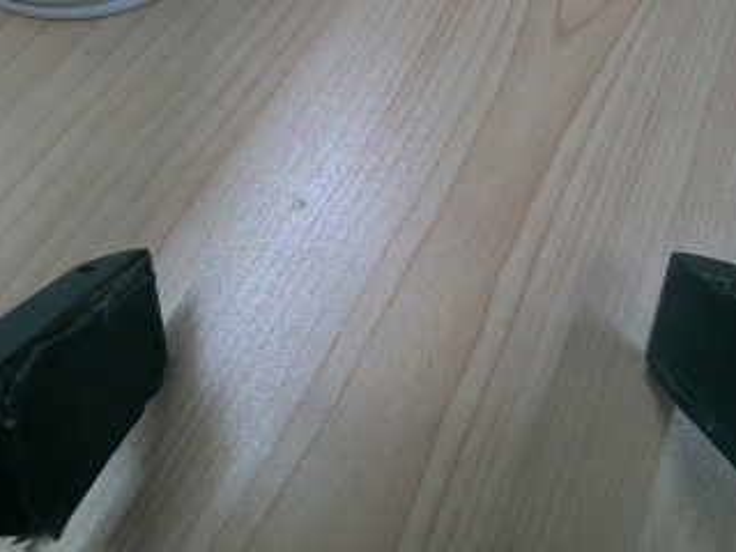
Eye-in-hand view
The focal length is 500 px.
Q: depth from camera for the surface at (100,327)
(in centimeters) Return JSON.
A: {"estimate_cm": 6.5}
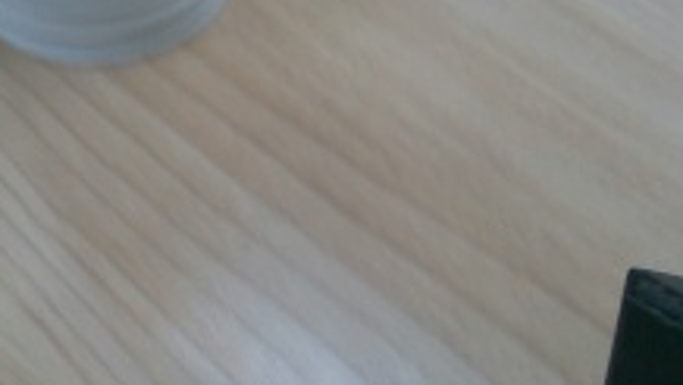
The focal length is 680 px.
Q: depth from camera for the surface at (615,258)
(in centimeters) Return JSON.
A: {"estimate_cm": 15.3}
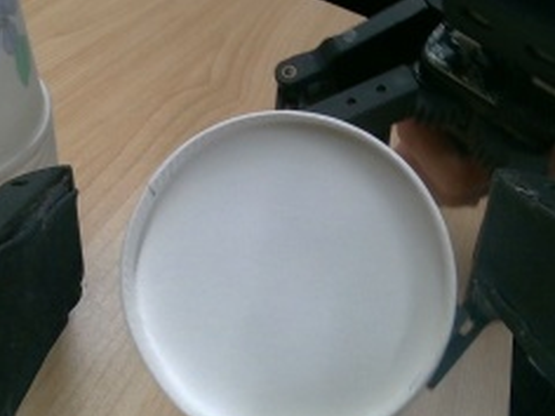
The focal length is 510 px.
Q: depth from camera for the surface at (400,271)
(in centimeters) Return JSON.
A: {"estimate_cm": 9.0}
